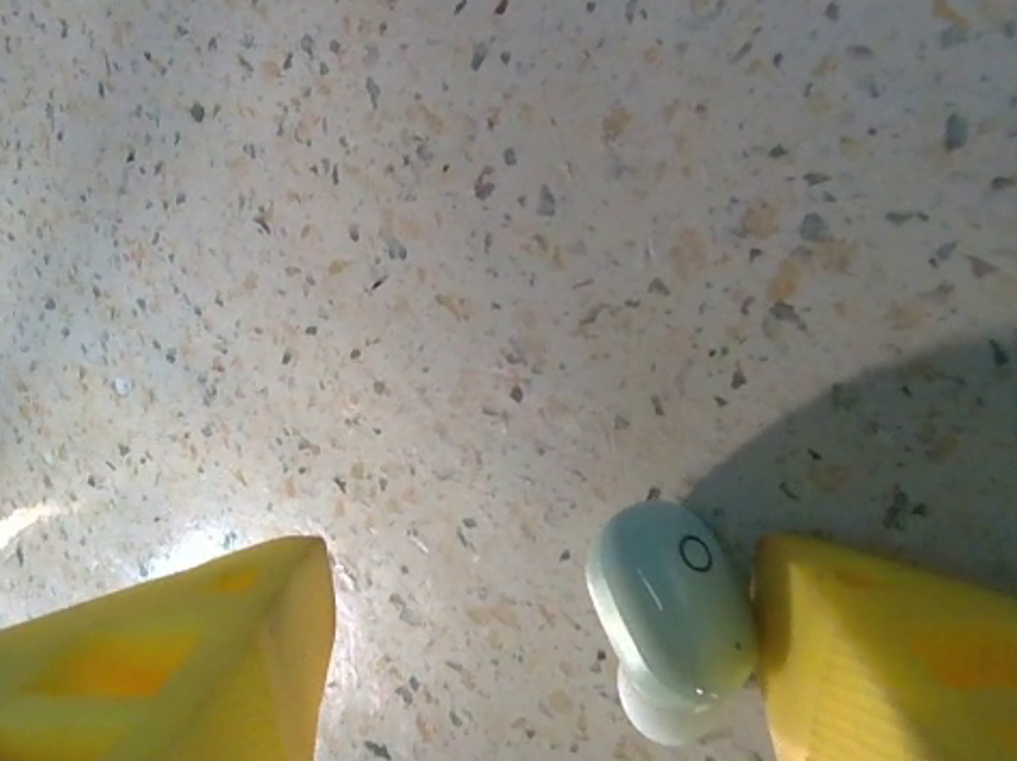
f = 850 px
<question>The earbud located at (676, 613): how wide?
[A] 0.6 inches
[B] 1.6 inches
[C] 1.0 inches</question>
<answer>A</answer>
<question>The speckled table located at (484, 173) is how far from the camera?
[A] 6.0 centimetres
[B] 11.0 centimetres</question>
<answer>B</answer>
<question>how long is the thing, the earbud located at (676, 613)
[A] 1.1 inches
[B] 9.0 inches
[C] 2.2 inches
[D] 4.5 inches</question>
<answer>A</answer>
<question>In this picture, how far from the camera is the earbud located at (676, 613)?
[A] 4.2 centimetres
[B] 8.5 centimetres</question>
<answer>B</answer>
